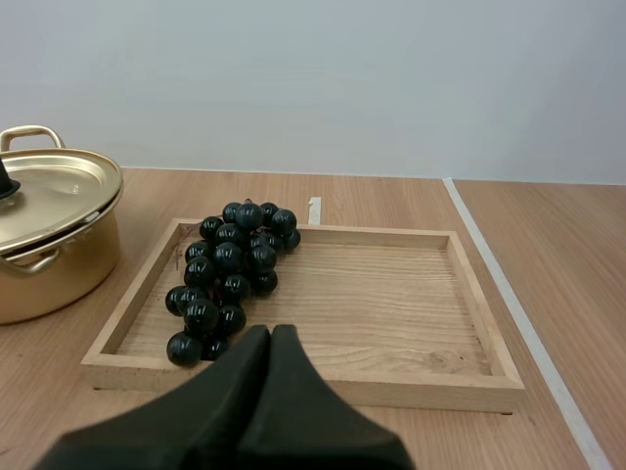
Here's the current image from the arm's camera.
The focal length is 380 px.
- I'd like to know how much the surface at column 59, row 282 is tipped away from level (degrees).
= 76
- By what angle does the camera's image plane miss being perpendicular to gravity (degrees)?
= 54
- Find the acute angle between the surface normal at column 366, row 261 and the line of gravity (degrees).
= 0
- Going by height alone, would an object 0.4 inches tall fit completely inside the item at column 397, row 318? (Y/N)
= Y
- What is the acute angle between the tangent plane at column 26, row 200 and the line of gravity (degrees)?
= 82
